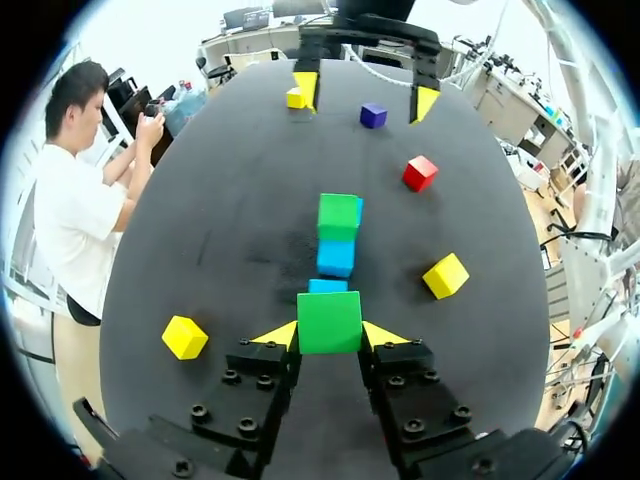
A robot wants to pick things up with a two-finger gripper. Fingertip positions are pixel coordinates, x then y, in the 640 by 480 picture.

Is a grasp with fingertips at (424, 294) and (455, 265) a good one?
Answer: Yes

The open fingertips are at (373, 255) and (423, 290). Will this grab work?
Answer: No

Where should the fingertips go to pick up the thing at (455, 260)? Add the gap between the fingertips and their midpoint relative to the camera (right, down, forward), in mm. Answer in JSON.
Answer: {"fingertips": [[428, 259], [453, 299]], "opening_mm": 51, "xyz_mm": [116, 36, 196]}

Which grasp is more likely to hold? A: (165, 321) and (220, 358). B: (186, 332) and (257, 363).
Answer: A

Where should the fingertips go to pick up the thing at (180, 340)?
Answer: [[178, 366], [204, 305]]

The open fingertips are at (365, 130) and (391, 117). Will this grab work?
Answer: Yes

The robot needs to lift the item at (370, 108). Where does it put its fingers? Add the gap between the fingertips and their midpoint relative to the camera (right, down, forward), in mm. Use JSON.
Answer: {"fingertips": [[359, 109], [387, 131]], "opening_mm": 76, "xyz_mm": [71, -207, 299]}

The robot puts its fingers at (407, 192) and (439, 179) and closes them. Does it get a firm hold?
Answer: Yes

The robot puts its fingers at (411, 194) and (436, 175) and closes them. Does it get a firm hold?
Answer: Yes

